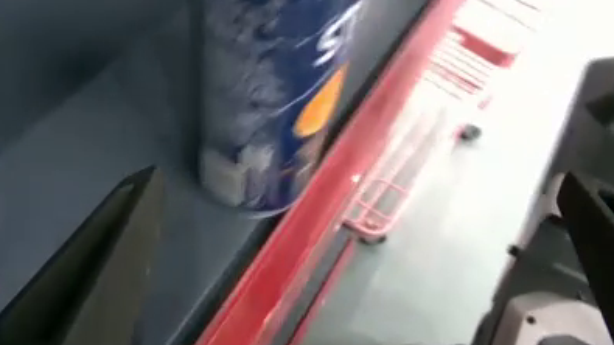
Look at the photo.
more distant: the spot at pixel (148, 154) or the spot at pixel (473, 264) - The spot at pixel (473, 264)
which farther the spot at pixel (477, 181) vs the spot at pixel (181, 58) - The spot at pixel (477, 181)
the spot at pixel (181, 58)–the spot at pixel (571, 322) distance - 35.6 cm
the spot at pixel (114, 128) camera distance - 30.2 cm
